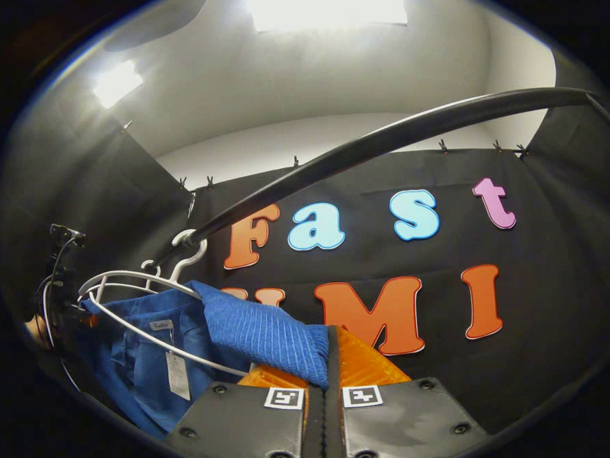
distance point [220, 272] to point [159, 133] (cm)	225
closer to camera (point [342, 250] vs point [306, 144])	point [342, 250]
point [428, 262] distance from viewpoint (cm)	71
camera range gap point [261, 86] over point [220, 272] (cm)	69
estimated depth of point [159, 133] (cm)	192
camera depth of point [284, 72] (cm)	149
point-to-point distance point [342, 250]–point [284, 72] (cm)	186
